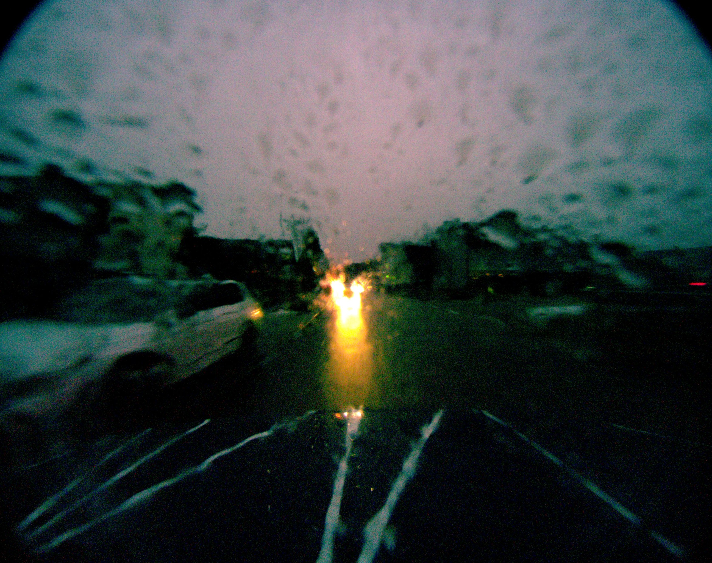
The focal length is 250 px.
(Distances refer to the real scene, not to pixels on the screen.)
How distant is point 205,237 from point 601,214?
38171mm

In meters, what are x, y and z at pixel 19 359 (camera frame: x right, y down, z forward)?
(-2.95, 0.66, 2.18)

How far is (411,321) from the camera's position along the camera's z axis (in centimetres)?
991

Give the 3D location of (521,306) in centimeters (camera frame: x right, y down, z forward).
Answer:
(869, 120, 1327)

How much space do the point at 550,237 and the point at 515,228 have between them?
4862mm

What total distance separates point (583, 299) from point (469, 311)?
233 inches

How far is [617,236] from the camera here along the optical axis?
10458 millimetres

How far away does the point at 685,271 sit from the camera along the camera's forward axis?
184ft

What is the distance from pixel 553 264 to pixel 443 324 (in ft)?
123

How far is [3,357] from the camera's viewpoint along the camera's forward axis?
7.23 ft

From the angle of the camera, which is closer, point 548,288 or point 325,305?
point 325,305

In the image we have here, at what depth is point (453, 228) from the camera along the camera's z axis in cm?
3754

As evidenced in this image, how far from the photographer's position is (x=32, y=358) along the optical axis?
87.4 inches

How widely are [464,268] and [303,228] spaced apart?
1121 inches

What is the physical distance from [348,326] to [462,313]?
18.0 feet

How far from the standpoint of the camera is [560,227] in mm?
45095

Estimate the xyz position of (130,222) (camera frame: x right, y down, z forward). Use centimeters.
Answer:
(-1796, -485, 1979)

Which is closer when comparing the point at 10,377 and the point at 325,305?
the point at 10,377

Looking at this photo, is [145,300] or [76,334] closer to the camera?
[76,334]

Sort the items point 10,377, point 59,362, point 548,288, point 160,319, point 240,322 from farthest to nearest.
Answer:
point 548,288 → point 240,322 → point 160,319 → point 59,362 → point 10,377

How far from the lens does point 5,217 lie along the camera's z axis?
27.7 feet

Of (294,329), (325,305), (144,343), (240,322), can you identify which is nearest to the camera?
(144,343)

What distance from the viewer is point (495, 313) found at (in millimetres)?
10937
